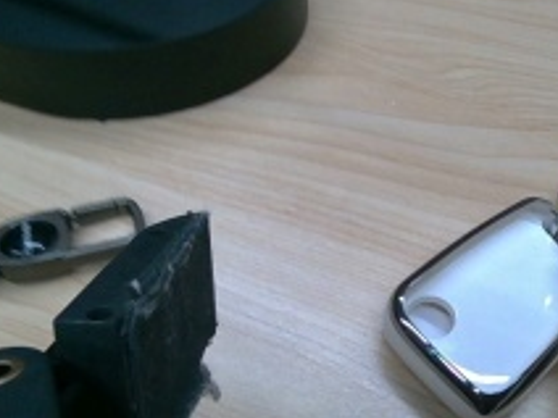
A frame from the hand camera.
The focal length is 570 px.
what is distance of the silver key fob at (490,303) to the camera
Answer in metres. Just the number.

0.144

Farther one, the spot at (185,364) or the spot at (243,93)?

spot at (243,93)

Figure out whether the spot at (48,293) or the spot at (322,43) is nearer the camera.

spot at (48,293)

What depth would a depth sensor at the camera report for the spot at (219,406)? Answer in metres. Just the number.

0.146

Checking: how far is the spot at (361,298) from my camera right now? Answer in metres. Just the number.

0.164

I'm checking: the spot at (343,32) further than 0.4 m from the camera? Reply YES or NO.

NO.

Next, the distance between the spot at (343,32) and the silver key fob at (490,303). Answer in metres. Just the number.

0.157

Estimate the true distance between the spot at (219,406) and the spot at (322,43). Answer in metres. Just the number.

0.166

